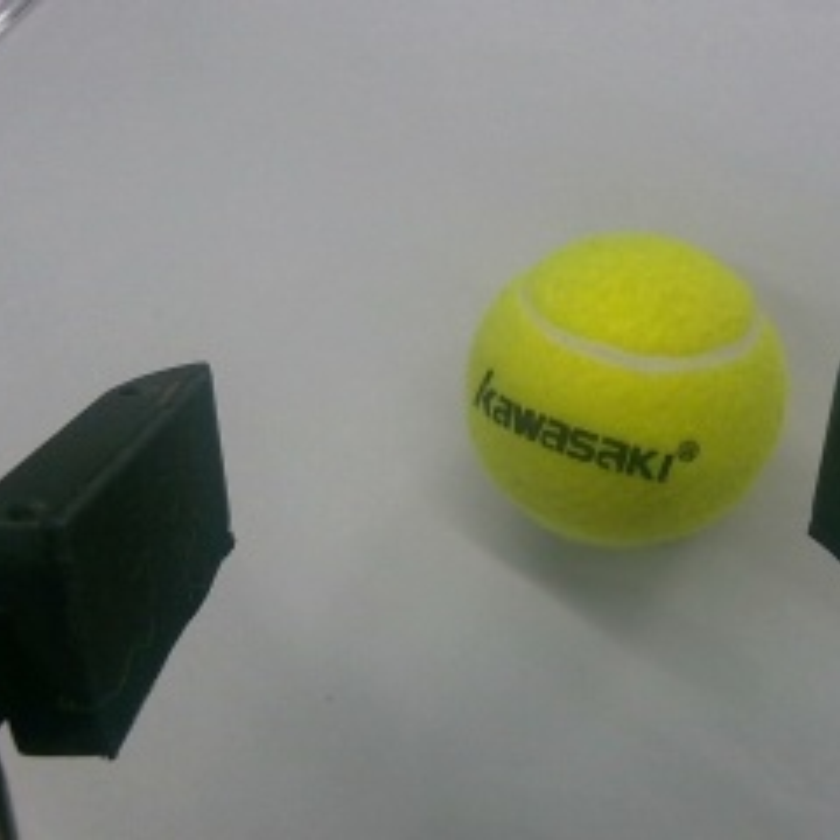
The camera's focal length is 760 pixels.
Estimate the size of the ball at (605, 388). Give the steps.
Actual span ≈ 6.2 cm
Endpoints: (467, 388), (785, 388)
Span in the image = 785 − 467 = 318 px
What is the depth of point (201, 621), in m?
0.199
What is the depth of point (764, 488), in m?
0.183
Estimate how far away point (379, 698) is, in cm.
18.1
